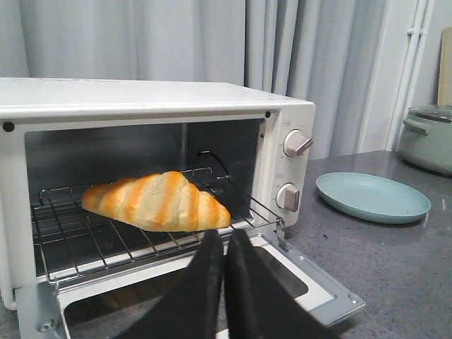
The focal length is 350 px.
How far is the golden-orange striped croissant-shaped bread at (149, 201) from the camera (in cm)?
37.8
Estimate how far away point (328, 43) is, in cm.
85.4
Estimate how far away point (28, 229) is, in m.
0.302
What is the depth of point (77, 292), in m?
0.334
